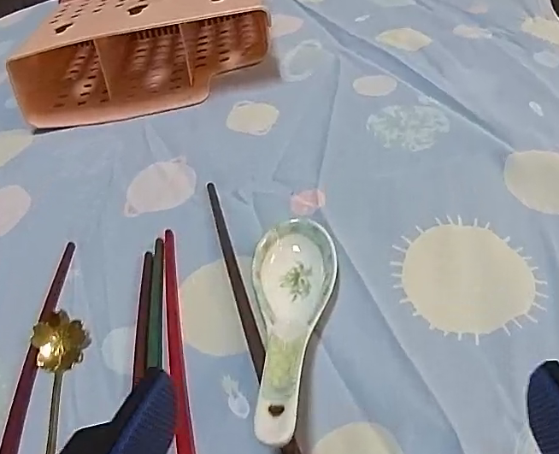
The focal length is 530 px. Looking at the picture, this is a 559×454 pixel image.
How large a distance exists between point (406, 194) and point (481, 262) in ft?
0.19

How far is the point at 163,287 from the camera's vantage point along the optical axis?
24.7 centimetres

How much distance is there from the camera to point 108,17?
1.165 ft

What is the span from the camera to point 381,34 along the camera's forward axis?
1.372 feet

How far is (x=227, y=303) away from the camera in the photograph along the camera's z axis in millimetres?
235

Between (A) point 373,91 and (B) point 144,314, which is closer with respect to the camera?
(B) point 144,314

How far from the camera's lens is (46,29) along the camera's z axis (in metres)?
0.36

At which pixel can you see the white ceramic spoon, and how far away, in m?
(292, 294), 0.232 m

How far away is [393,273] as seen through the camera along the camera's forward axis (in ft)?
0.77

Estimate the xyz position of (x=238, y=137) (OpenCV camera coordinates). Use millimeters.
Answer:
(-26, -56, 328)

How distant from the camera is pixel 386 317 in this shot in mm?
217

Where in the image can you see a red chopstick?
(188, 430)

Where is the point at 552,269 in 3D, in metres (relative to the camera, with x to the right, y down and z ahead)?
(0.125, 0.020, 0.222)

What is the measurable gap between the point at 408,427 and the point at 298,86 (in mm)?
255

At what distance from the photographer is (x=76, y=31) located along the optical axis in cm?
34.5

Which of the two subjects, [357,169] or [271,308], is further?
[357,169]

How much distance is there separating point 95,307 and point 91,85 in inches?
9.26

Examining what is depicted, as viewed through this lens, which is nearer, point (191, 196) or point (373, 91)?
point (191, 196)

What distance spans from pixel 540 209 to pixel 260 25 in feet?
0.95
